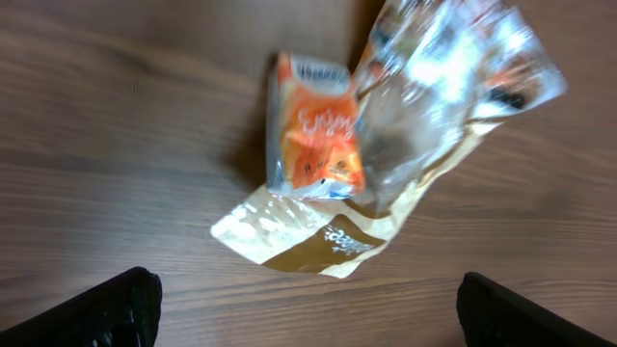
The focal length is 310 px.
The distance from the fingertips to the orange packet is 84 mm.
